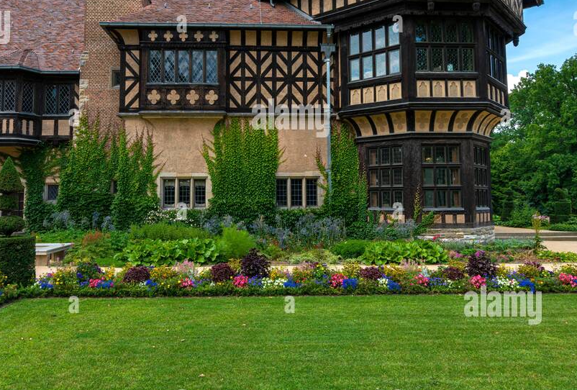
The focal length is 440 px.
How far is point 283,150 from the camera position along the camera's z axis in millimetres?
16475

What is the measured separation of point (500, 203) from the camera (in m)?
28.0

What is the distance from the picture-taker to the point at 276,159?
1631cm

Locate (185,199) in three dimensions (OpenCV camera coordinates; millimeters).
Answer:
(-3854, 139, 16757)

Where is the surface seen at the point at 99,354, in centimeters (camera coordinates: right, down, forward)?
(-231, 193, 564)

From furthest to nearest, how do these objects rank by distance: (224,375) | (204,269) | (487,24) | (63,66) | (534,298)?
(63,66), (487,24), (204,269), (534,298), (224,375)

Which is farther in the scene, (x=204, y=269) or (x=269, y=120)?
(x=269, y=120)

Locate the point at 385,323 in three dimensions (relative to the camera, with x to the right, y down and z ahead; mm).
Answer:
(1471, 1911, 6876)

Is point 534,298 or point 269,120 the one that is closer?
point 534,298

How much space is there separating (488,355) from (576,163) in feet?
94.2

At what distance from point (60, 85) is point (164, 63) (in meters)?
4.85

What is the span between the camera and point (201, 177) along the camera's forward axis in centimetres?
1659

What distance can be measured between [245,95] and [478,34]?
828 centimetres

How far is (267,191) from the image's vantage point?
16163 mm

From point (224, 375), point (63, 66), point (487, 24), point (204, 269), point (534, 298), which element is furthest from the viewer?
point (63, 66)

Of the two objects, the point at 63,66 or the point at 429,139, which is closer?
the point at 429,139

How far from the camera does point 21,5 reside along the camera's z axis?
65.5ft

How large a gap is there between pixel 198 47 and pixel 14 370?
12.9m

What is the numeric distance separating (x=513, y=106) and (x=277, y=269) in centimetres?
3371

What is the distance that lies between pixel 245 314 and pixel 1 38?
1848 cm

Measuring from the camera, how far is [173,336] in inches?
249

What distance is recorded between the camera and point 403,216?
14936 millimetres

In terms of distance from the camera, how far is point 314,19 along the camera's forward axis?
15985mm
